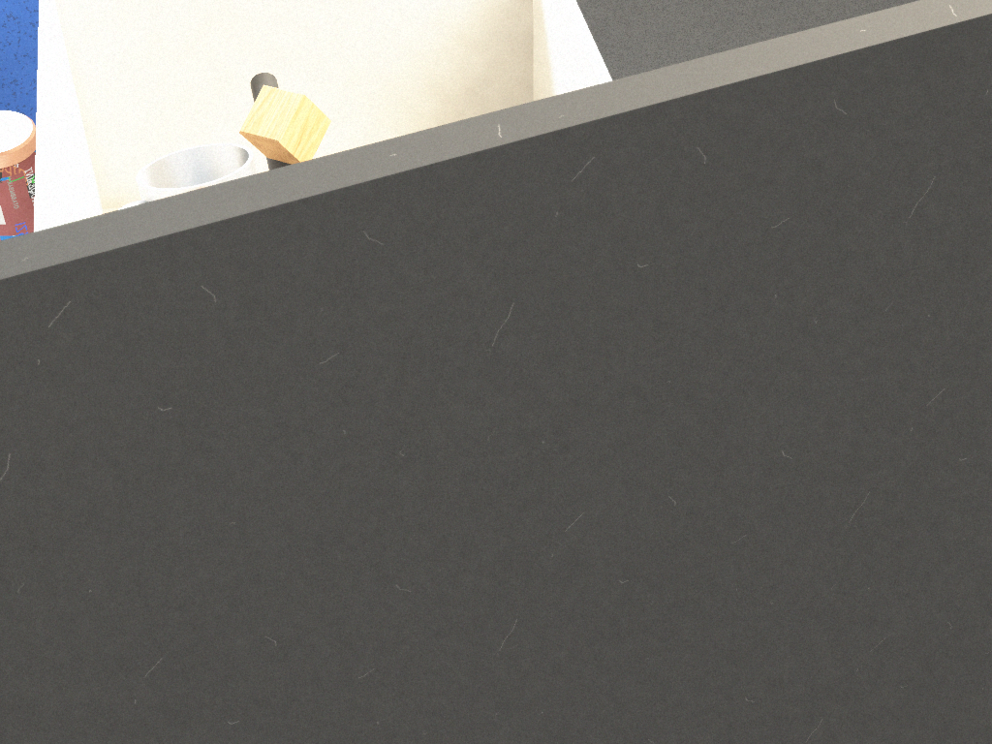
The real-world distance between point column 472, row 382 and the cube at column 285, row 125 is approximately 2 feet.
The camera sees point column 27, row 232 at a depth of 4 feet.
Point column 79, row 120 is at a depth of 4 feet.
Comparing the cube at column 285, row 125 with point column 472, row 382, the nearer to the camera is point column 472, row 382.
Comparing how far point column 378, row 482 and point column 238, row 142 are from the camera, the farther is point column 238, row 142.
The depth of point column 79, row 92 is 4 feet.
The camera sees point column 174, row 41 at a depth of 4 feet.
